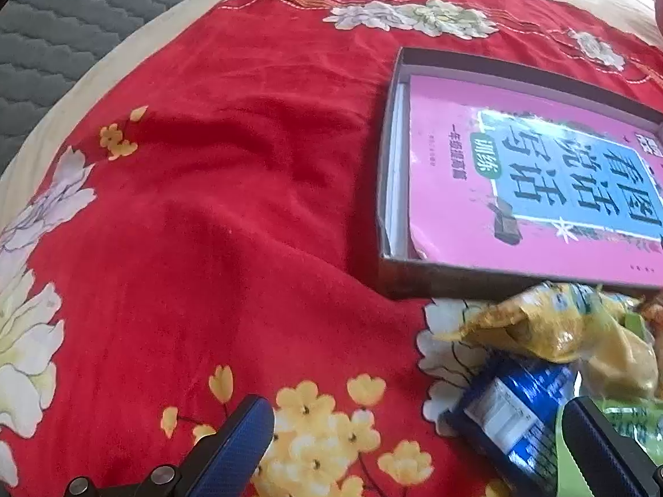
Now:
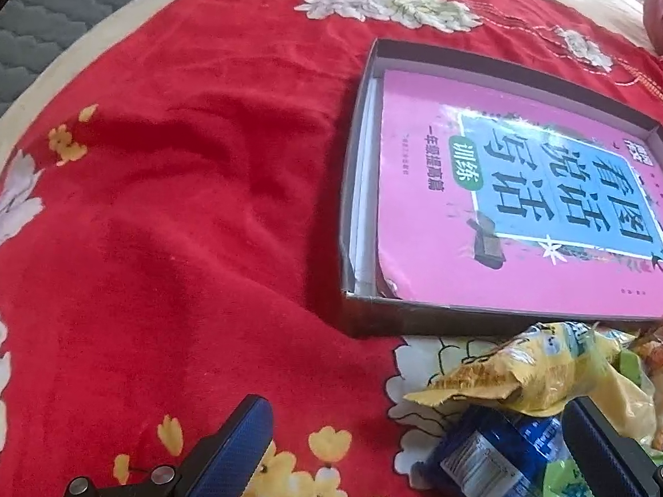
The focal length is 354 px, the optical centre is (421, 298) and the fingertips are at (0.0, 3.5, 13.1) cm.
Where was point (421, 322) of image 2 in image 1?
[447, 282]
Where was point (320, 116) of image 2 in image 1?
[354, 116]
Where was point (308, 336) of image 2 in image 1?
[347, 297]
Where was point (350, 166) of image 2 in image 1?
[384, 157]
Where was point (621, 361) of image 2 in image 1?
[626, 320]
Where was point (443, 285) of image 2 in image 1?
[466, 253]
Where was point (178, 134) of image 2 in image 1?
[226, 131]
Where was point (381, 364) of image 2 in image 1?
[412, 322]
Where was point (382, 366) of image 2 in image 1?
[413, 323]
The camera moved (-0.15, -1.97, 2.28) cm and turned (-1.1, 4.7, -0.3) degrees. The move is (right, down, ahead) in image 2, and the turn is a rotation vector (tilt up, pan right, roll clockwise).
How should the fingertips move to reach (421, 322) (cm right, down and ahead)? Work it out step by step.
In image 1: (447, 282)
Lens distortion: small
With the camera's turn undone = (447, 282) rotated by (1.1, -4.7, 0.3) degrees = (418, 275)
Shift in y = 275 - 322 = -47 px
Pixels from centre = 275 - 298 = -23 px
Depth = (focal length * move down - pixels from centre * move ahead) / shift = (354 * (-1.97) - (-23) * 2.28) / (-47) = (-697.38 - (-52.44)) / (-47) = -644.94 / (-47) = 13.7 cm
Right of the camera = (x - centre x) * depth / focal length = (421 - 421) * 13.7 / 354 = 0.0 cm
Down from the camera = (y - centre y) * depth / focal length = (322 - 298) * 13.7 / 354 = 0.9 cm
From the fingertips = (right, down, depth) - fingertips = (0.0, 0.9, 13.7) - (0.0, 3.5, 13.1) = (0.0, -2.6, 0.6) cm
Between the fingers? no
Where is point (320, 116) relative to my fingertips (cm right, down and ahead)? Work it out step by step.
In image 1: (354, 116)
Lens distortion: significant, but it mostly cancels in the depth
With the camera's turn undone = (354, 116) rotated by (1.1, -4.7, 0.3) degrees = (324, 103)
Shift in y = 103 - 116 = -13 px
Pixels from centre = 103 - 298 = -195 px
Depth = (focal length * move down - pixels from centre * move ahead) / shift = (354 * (-1.97) - (-195) * 2.28) / (-13) = (-697.38 - (-444.6)) / (-13) = -252.78 / (-13) = 19.4 cm
Right of the camera ~ -6.3 cm
Down from the camera ~ -11.3 cm
From the fingertips = (right, down, depth) - fingertips = (-6.3, -11.3, 19.4) - (0.0, 3.5, 13.1) = (-6.3, -14.8, 6.3) cm
Between the fingers? no
